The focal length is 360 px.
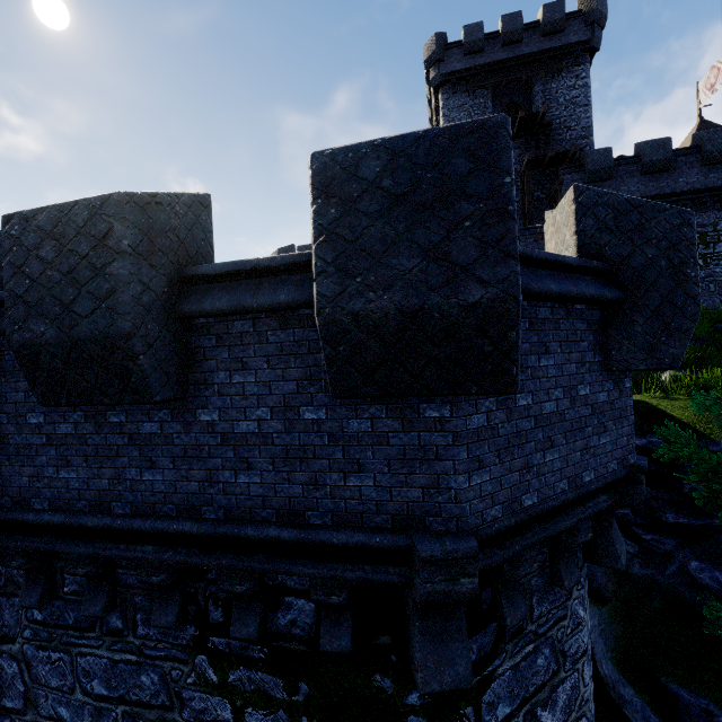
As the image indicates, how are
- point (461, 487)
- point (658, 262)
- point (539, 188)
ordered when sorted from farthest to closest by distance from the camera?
point (539, 188), point (658, 262), point (461, 487)

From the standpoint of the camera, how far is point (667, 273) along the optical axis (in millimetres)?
4129

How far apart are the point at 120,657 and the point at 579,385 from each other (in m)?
6.33

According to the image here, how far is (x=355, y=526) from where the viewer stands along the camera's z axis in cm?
324

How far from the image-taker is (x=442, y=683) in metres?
3.07

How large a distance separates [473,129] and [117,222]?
2816mm

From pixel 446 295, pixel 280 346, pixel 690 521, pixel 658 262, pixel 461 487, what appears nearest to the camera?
pixel 446 295

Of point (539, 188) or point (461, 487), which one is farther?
point (539, 188)

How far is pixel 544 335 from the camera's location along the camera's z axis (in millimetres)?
3693

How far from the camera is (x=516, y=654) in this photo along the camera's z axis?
4.06 m

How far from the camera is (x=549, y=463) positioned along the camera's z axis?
3680 millimetres

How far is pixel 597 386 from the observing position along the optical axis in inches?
165

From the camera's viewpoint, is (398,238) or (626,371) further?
(626,371)

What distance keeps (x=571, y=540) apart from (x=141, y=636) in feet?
17.1

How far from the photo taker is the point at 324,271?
8.35ft

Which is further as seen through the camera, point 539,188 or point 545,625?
point 539,188

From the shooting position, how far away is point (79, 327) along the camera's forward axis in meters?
3.07

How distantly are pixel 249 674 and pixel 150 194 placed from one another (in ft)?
16.6

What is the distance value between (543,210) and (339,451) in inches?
1085

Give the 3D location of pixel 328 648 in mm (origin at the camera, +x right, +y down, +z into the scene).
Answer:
(-315, 2816, 3541)

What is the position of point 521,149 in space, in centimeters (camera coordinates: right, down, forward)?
(1124, -1479, 2523)

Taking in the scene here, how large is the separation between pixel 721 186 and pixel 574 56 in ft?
41.6

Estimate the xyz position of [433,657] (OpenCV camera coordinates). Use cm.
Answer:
(63, 256, 312)
